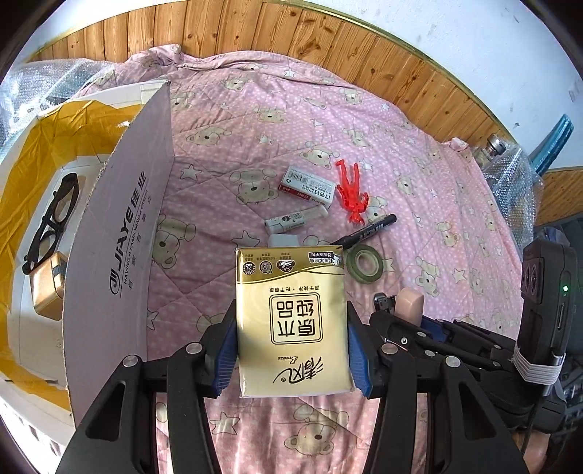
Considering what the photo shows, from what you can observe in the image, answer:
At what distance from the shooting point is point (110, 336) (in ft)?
0.324

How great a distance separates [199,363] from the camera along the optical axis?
69 millimetres

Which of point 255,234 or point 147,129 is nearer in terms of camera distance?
point 147,129

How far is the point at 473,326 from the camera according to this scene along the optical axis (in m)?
0.146

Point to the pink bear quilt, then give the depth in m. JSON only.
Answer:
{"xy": [226, 175], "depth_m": 0.269}

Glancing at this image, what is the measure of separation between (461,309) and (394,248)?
0.549 ft

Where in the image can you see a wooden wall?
[255,44]

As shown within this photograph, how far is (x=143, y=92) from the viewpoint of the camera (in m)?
0.157

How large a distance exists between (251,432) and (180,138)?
1.246 ft

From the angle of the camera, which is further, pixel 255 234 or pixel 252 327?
pixel 255 234

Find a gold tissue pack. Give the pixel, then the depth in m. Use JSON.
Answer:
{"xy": [292, 321], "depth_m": 0.096}

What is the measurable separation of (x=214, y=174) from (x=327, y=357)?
25.3cm

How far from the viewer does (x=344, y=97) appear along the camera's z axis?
17.15 inches

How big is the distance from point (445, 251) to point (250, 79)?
0.513 meters

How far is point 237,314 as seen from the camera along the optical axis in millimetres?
98

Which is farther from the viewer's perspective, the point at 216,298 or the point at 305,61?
the point at 305,61

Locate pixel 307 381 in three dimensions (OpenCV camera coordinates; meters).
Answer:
(0.007, 0.063, 0.091)

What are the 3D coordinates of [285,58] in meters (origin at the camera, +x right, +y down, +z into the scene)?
(-0.014, -0.451, 0.397)

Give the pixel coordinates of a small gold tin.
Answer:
[47, 288]

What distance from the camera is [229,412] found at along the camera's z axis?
0.154 m

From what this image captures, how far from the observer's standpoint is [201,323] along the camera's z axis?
187 mm
